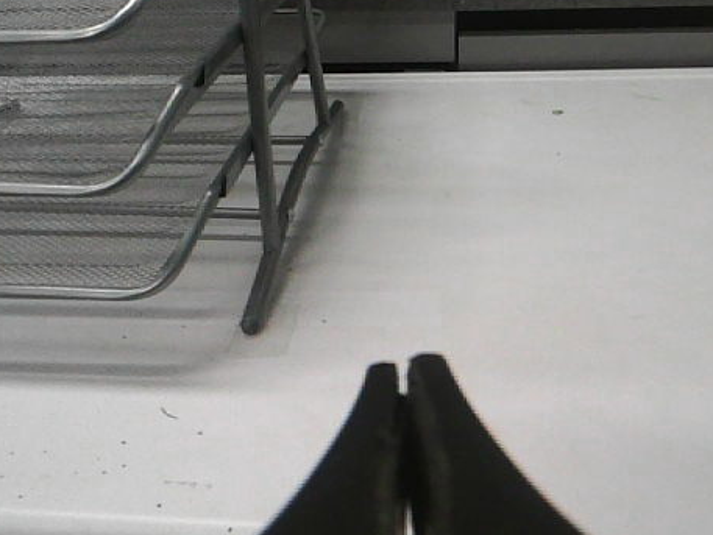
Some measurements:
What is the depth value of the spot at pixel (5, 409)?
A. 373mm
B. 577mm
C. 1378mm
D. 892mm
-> A
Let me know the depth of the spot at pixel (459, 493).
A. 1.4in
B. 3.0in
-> B
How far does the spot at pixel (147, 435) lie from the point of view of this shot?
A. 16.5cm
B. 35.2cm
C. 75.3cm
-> B
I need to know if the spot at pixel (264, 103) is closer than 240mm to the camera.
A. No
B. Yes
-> A
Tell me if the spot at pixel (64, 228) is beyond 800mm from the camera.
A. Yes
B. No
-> B
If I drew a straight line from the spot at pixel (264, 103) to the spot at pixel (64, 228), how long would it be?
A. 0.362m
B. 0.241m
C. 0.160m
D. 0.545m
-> C
